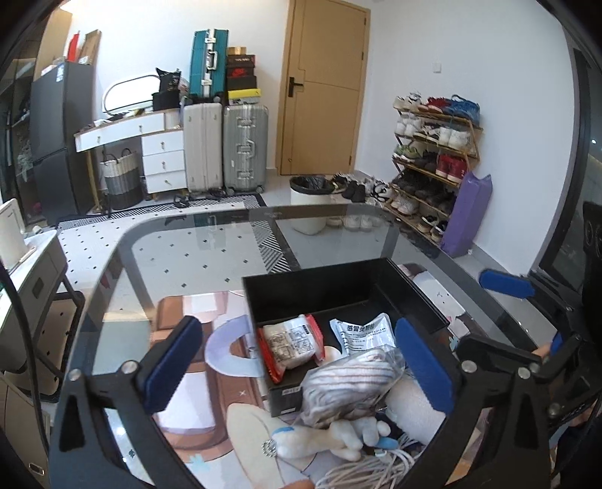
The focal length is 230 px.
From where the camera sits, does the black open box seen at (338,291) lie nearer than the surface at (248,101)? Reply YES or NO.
YES.
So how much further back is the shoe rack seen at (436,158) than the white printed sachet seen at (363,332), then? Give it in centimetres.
110.0
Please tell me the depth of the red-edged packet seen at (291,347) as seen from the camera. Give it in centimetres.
21.1
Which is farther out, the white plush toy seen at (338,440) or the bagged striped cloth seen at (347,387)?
white plush toy
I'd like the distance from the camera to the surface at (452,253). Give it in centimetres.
127.0
